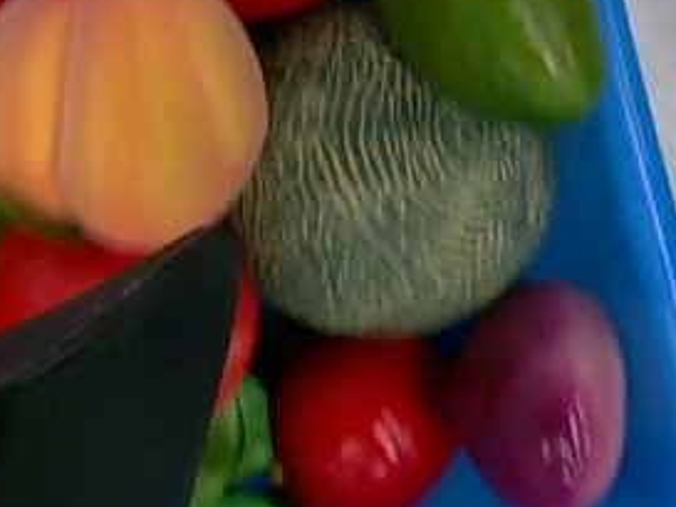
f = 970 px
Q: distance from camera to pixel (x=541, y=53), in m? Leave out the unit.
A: 0.244
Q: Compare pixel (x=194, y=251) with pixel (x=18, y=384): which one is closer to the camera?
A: pixel (x=18, y=384)
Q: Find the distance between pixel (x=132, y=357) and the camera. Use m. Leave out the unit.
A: 0.116
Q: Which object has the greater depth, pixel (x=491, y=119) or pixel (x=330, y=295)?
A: pixel (x=330, y=295)
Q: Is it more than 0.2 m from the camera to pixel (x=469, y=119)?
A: Yes.
